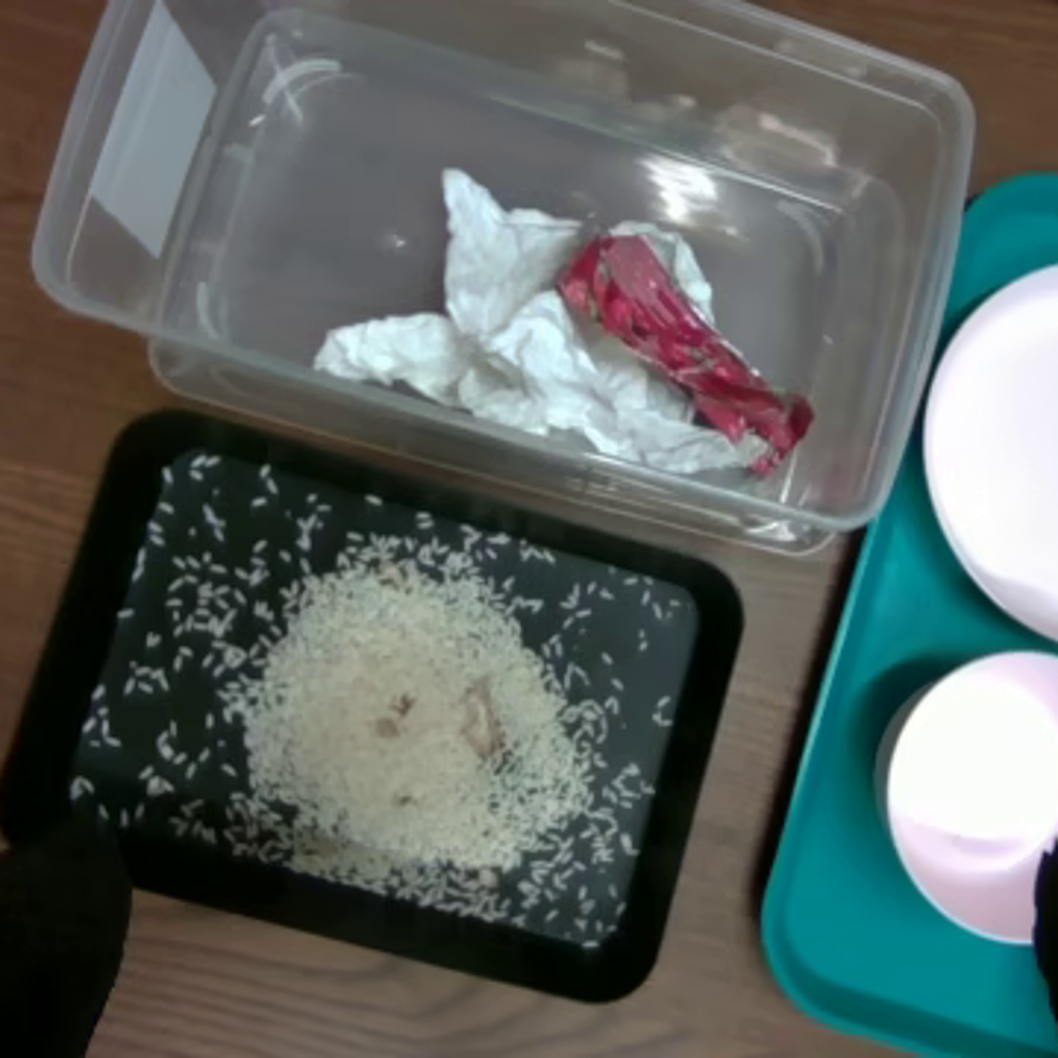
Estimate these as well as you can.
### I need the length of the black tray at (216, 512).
286mm.

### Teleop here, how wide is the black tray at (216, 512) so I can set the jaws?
199mm.

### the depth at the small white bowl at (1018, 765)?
446mm.

